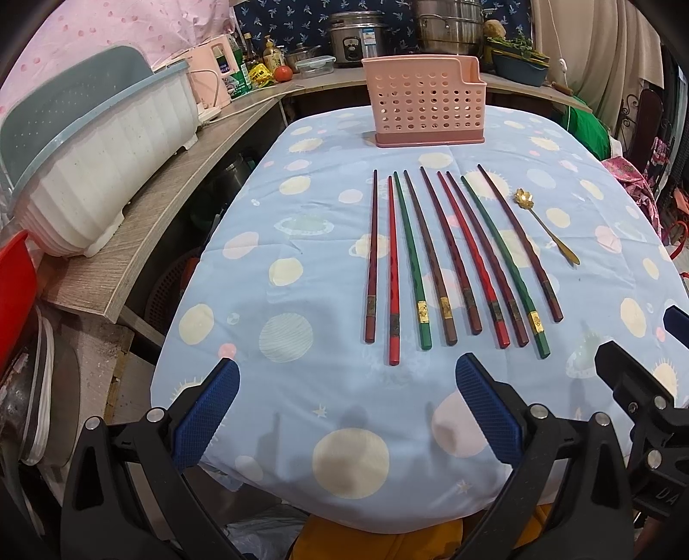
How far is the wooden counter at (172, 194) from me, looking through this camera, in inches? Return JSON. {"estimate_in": 11}
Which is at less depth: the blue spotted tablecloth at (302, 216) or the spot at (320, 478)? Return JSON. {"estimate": "spot at (320, 478)"}
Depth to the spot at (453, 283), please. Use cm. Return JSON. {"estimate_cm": 22}
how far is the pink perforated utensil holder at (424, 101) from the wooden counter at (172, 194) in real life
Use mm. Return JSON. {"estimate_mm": 380}
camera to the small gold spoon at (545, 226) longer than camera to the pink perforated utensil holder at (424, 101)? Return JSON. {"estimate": false}
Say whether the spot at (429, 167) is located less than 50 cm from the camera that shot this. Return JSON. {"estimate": true}
